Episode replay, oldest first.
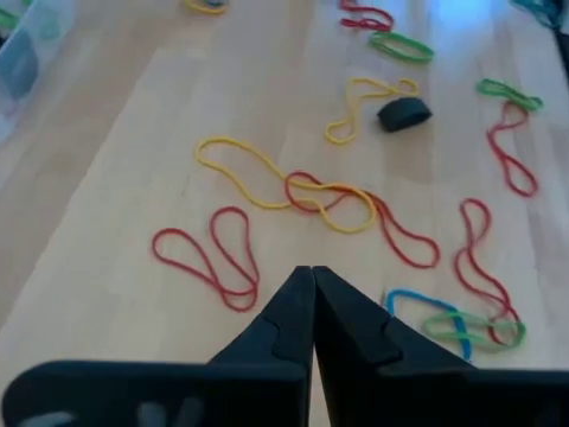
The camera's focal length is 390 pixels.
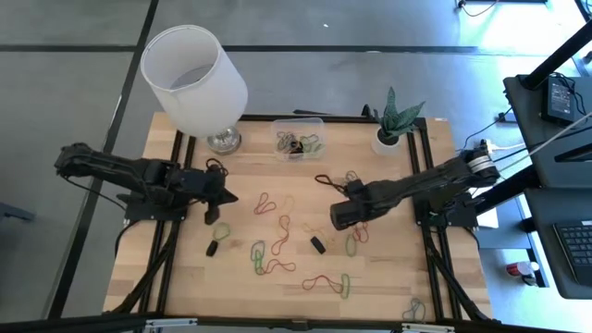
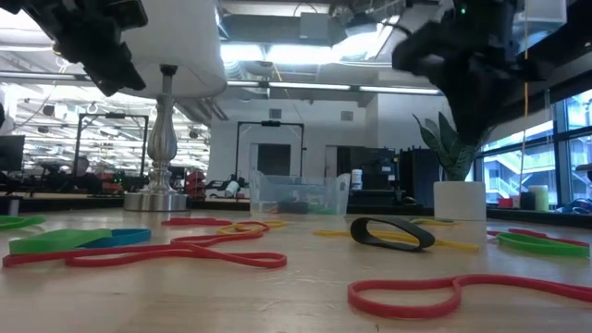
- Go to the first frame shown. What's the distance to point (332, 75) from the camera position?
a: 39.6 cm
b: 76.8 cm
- a
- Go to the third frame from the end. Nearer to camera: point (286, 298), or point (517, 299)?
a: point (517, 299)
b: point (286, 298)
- b
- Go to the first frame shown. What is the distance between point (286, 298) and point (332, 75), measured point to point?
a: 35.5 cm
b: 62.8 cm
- a
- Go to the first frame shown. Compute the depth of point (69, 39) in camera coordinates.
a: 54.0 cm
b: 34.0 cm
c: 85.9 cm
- b
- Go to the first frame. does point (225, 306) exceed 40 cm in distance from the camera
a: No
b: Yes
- a
